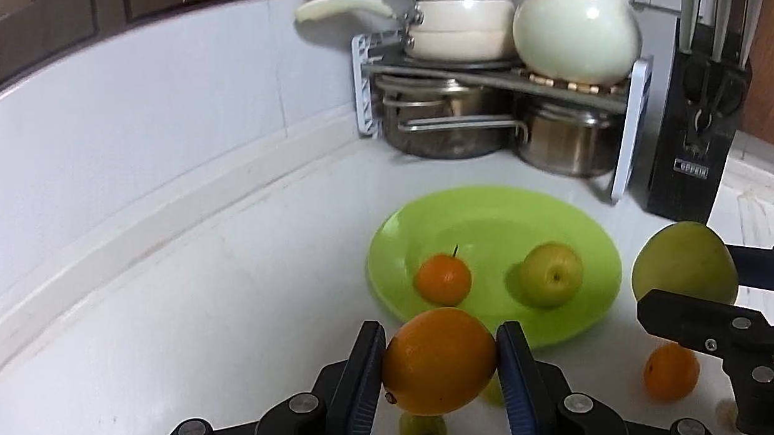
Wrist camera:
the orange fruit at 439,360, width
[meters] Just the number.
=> 0.031
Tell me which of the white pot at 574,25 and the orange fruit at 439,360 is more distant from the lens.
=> white pot
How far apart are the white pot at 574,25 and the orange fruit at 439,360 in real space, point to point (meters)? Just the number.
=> 0.371
